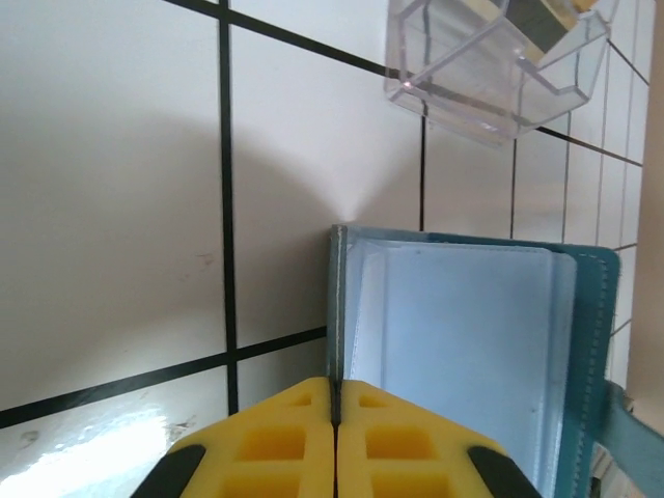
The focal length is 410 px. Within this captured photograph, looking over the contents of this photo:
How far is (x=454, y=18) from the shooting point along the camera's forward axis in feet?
0.616

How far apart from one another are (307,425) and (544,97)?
0.623 feet

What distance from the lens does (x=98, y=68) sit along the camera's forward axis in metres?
0.095

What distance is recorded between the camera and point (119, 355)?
0.103 metres

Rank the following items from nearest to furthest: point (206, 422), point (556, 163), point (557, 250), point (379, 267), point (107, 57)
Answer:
point (107, 57) → point (206, 422) → point (379, 267) → point (557, 250) → point (556, 163)

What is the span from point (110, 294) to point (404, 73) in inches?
5.53

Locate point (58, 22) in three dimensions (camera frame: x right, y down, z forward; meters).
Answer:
(-0.060, -0.050, 0.089)

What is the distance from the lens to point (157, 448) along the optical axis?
0.366 feet

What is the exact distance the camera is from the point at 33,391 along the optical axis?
3.58 inches

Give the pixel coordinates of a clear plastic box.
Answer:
(488,84)

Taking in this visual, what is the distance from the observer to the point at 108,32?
0.315 ft

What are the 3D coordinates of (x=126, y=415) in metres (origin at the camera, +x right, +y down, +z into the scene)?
(-0.053, 0.042, 0.105)

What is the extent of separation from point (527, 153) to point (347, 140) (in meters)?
0.170

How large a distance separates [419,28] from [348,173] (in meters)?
0.078

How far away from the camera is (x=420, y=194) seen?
18.8 cm

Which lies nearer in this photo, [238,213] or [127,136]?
[127,136]

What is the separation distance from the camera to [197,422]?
11.9cm

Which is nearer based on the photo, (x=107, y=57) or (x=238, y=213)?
(x=107, y=57)
